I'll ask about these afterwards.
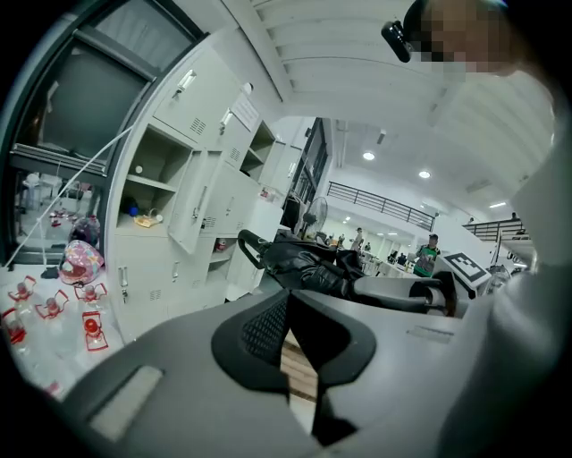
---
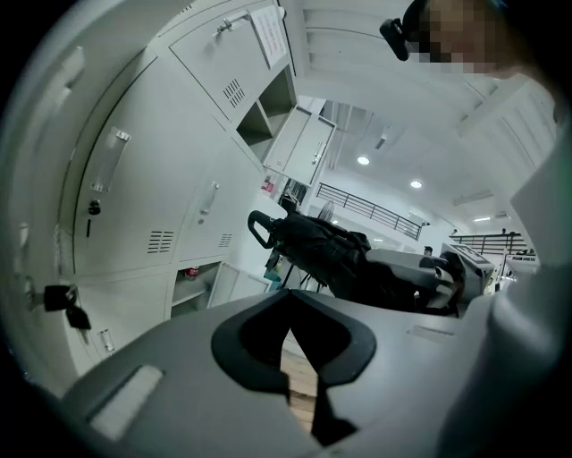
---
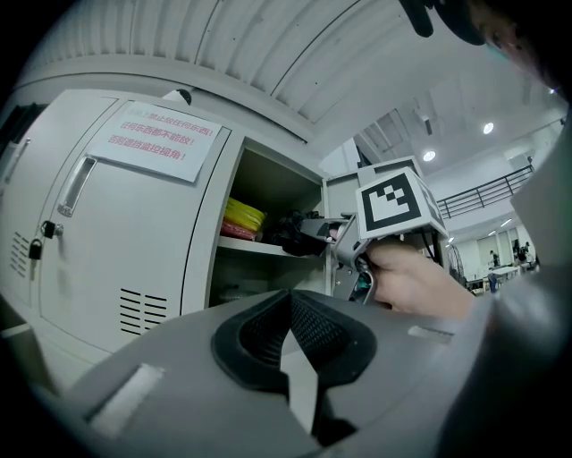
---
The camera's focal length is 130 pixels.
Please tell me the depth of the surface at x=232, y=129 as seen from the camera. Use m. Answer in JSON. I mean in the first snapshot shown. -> {"value_m": 0.64}
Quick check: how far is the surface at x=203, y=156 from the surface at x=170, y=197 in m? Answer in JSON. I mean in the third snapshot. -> {"value_m": 0.09}
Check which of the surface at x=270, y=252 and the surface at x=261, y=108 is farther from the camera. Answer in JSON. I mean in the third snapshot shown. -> {"value": "surface at x=261, y=108"}
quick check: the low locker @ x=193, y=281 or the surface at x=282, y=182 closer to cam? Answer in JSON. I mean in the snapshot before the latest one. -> {"value": "low locker @ x=193, y=281"}
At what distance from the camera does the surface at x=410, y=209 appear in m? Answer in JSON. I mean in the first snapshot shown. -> {"value_m": 5.04}
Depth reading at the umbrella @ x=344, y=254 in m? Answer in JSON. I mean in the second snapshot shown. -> {"value_m": 0.15}
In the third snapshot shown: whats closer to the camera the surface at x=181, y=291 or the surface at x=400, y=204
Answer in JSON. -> {"value": "surface at x=400, y=204"}
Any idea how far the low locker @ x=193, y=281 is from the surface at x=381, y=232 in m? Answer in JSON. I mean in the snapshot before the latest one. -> {"value_m": 6.96}
